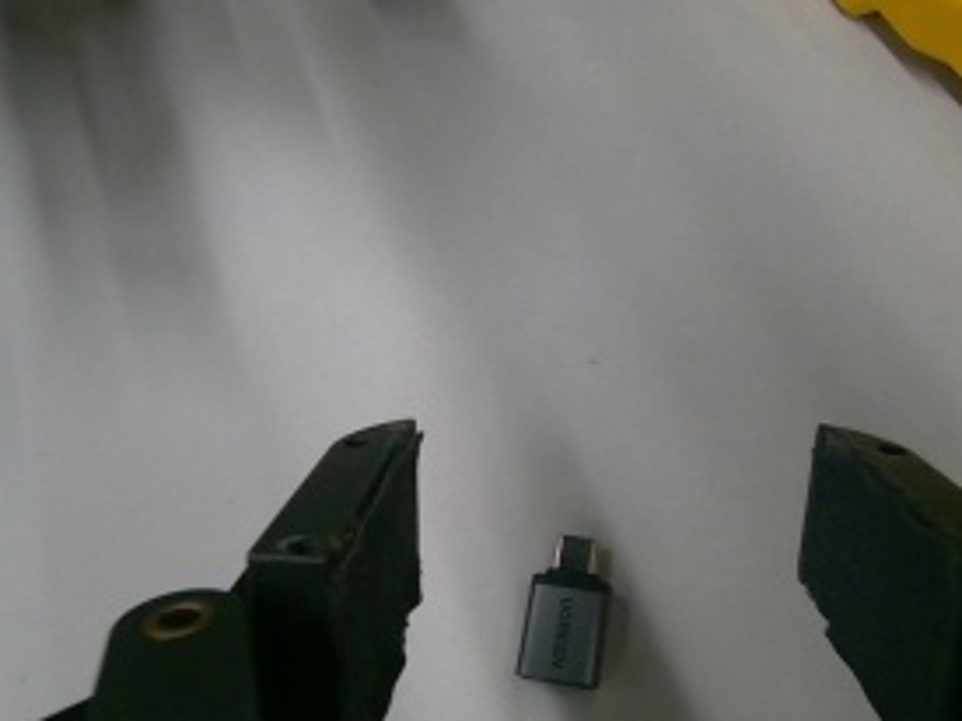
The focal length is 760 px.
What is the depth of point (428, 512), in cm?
15.3
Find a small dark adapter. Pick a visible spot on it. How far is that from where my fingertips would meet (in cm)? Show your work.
Where the fingertips would meet: at (597, 464), depth ≈ 11.2 cm
Small dark adapter: at (561, 649), depth ≈ 13.3 cm
Ahead = object depth − fingertip depth = 13.3 − 11.2 = 2.1 cm
Right of the fingertips ≈ -0.5 cm
Down from the fingertips ≈ 3.3 cm
Total distance = √(ahead² + right² + down²) = √(2.1² + (-0.5)² + 3.3²) = 3.9 cm
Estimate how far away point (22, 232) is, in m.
0.19
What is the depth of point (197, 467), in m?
0.16
